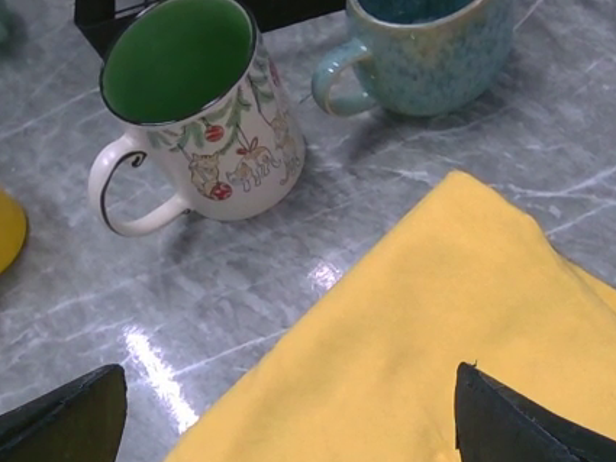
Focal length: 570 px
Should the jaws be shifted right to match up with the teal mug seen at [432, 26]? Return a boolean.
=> True
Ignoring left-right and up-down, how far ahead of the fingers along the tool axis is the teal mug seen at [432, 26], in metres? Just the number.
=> 0.249
